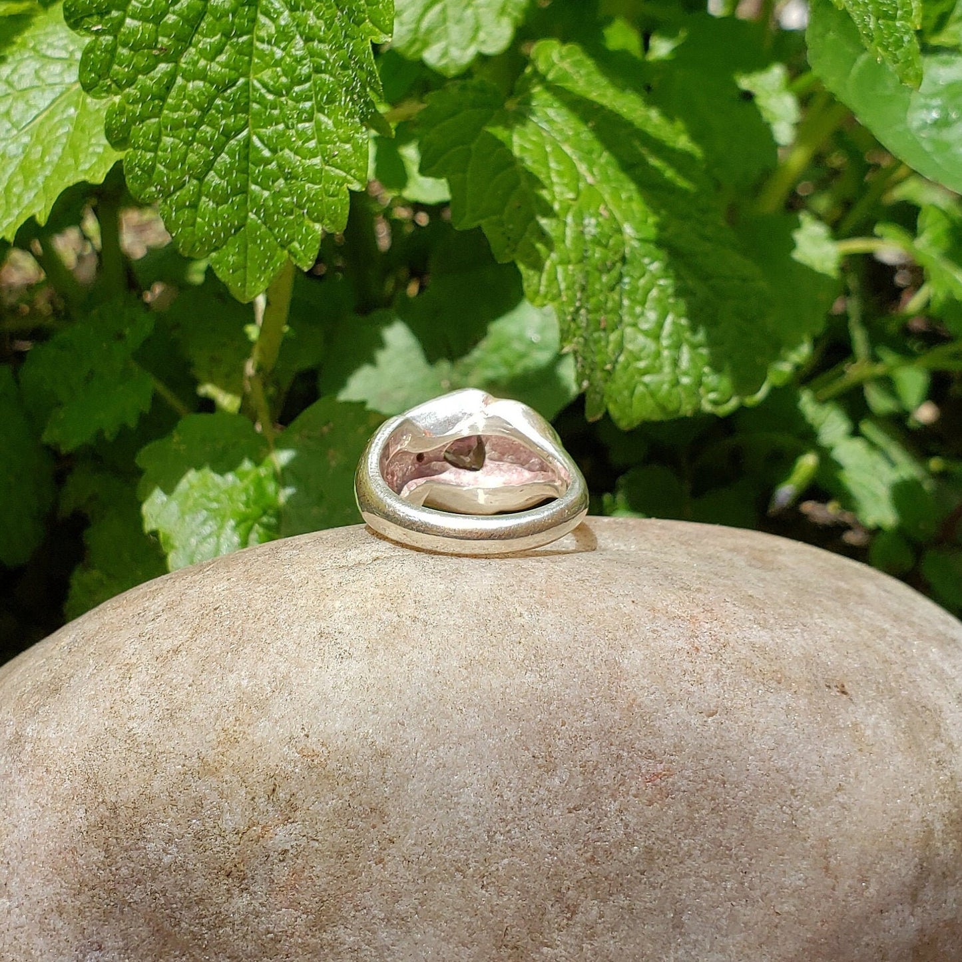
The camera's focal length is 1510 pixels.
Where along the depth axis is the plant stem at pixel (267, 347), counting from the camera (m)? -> Looks like 0.170 meters.
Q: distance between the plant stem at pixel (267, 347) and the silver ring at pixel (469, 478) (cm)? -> 3.0 centimeters or so.
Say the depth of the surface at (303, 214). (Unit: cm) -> I'd say 13.6 centimeters.
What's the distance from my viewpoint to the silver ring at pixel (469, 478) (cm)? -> Roughly 15.7 centimeters.
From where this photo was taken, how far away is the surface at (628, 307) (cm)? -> Estimated at 15.9 centimeters.
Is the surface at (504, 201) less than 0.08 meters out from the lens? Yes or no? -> No
